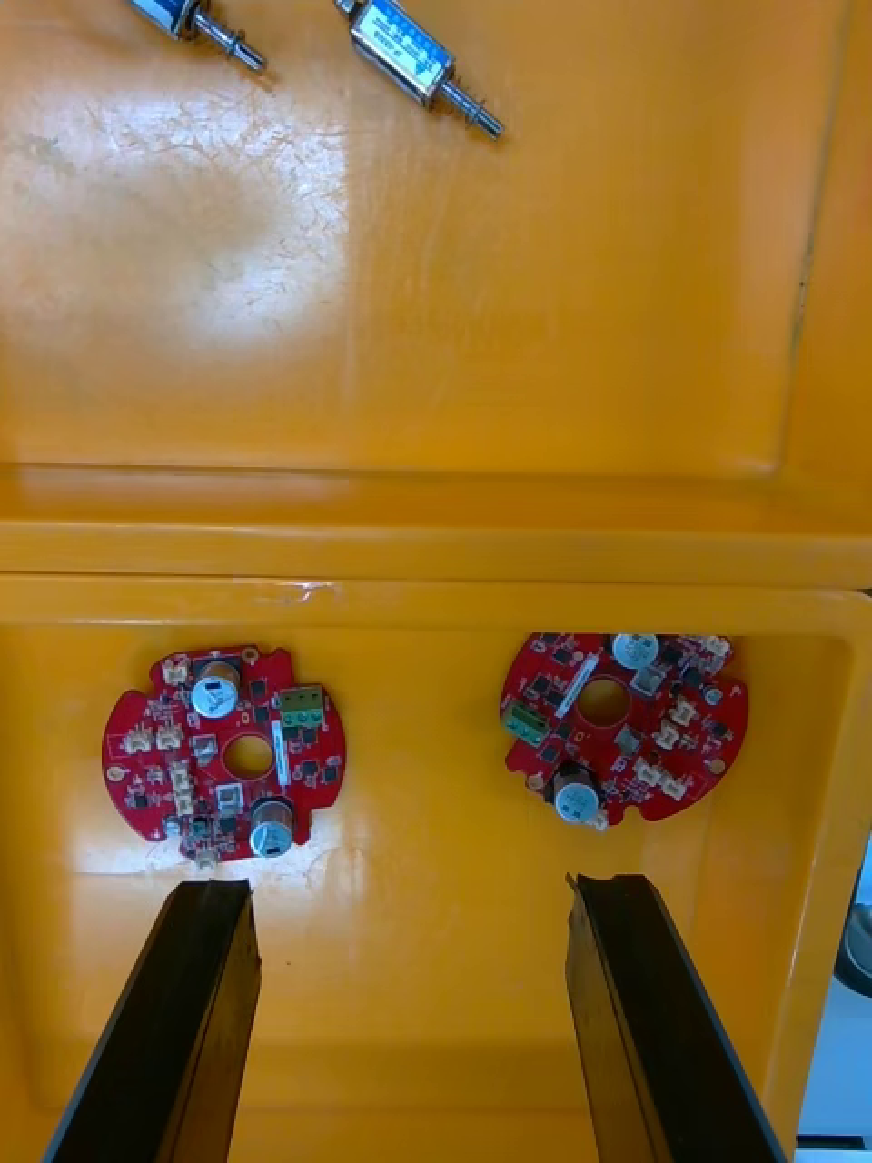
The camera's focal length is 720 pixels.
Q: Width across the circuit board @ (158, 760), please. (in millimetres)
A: 91
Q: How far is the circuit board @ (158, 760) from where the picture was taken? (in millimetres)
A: 270
